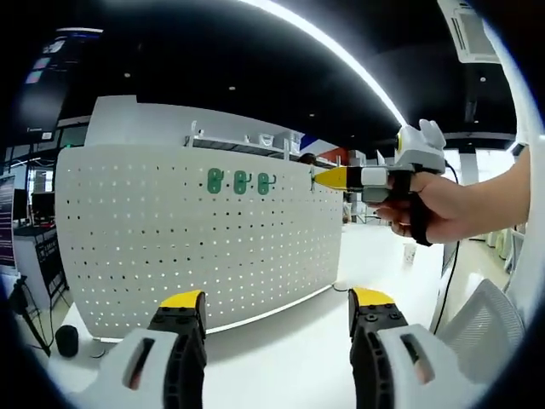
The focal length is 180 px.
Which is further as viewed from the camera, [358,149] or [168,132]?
[358,149]

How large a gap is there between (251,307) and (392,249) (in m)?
0.941

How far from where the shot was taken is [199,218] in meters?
0.291

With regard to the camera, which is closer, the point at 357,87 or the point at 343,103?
the point at 357,87

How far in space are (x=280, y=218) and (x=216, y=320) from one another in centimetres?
26.7

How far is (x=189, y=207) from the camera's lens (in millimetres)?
279

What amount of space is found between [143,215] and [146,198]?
2.8 centimetres

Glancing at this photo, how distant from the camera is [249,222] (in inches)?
13.79

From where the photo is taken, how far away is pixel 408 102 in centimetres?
225.2

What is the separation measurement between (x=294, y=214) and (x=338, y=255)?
0.823 ft

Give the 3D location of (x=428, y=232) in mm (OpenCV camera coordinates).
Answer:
(200, 31, 169)

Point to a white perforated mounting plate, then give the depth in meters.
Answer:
(196, 247), 0.289 meters

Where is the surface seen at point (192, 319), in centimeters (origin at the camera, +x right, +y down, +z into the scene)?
(-4.3, 5.7, 7.2)

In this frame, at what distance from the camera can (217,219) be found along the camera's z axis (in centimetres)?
31.1

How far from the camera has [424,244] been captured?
0.180m

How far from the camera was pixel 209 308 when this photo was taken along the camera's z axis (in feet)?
0.993

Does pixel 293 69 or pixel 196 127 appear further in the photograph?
pixel 196 127

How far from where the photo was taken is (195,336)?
6.5 cm
